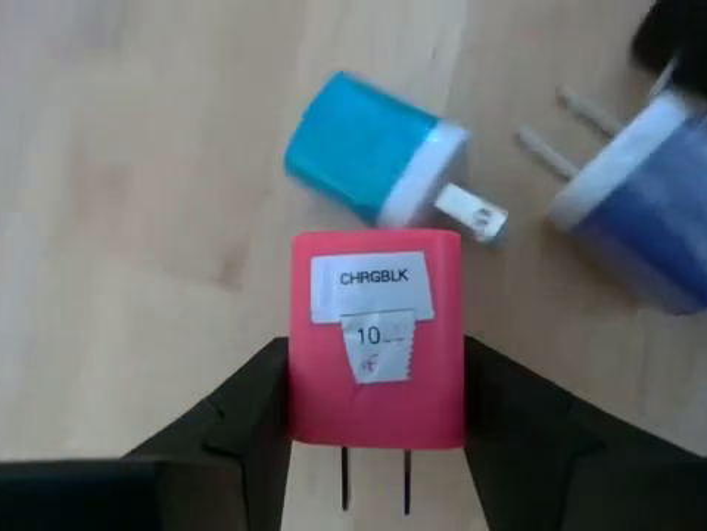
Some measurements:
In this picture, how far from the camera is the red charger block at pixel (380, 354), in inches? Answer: Approximately 3.4 inches.
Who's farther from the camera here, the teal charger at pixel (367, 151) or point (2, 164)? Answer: Point (2, 164).
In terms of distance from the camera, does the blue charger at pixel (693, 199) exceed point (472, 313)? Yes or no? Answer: no
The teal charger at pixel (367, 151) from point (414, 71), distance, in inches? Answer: Straight line: 1.8 inches.
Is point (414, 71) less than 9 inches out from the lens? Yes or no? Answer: yes
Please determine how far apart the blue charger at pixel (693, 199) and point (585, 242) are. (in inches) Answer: Best guess: 0.8 inches.
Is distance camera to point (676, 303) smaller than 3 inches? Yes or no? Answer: no
